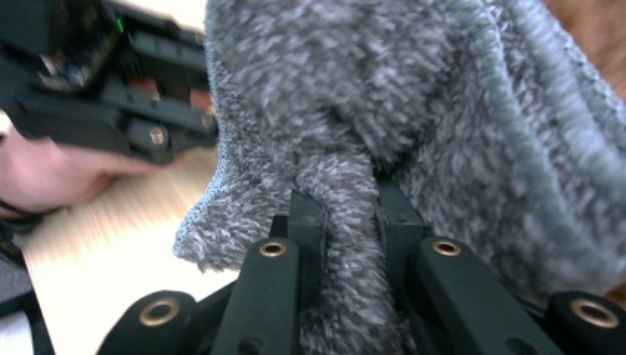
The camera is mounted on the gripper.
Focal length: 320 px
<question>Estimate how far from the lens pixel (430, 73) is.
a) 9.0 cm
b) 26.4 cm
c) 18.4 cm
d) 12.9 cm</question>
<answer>a</answer>
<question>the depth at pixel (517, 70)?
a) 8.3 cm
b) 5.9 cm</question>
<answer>a</answer>
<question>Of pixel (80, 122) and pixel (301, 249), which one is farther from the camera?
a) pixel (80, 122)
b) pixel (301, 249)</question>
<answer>a</answer>
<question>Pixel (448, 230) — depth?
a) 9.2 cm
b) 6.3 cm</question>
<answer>a</answer>
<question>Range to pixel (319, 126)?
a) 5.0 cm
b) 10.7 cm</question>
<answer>b</answer>
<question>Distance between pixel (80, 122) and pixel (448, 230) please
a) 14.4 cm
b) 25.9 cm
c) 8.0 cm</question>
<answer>a</answer>
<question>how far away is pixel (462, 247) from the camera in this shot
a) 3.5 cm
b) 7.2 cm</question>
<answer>b</answer>
